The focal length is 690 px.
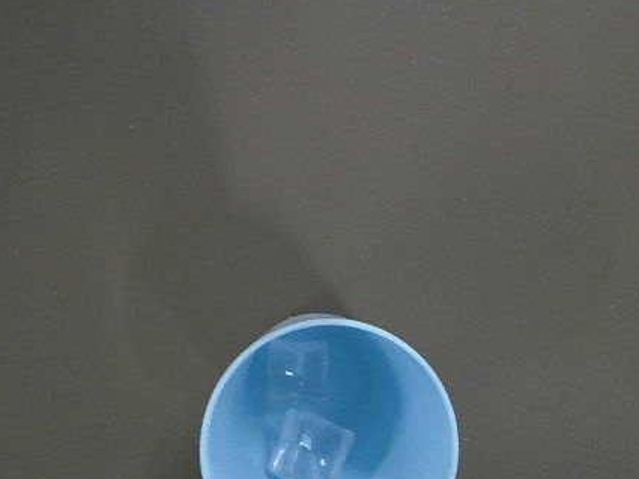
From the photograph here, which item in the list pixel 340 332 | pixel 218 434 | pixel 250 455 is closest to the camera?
pixel 218 434

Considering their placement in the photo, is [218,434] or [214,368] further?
[214,368]

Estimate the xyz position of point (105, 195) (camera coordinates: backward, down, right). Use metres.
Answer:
(-0.283, -0.018, -0.089)

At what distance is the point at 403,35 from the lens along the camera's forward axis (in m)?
0.288

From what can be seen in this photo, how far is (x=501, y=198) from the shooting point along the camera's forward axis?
11.55 inches

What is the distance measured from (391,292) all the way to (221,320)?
0.233ft

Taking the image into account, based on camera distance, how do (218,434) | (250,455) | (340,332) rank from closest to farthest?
(218,434) → (250,455) → (340,332)

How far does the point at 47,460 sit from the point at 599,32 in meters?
0.289

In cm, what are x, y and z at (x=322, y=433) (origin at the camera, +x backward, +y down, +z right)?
(-28.2, 7.7, 0.1)

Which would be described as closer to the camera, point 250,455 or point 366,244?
point 250,455

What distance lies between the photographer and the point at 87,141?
0.924 feet

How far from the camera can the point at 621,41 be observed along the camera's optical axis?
0.294 m

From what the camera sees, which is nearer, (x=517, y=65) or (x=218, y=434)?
(x=218, y=434)

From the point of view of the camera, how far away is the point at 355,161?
0.289m

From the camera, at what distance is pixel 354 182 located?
11.38 inches

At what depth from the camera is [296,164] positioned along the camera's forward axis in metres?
0.287

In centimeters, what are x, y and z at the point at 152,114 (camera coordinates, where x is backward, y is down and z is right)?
(-28.3, -5.2, -6.9)

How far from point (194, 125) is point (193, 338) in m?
0.088

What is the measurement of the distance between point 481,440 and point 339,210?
0.364 ft

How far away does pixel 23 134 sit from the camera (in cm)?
28.0

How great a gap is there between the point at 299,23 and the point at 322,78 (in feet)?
0.083

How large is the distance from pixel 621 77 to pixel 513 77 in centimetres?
4.5

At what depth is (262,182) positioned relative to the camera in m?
0.287
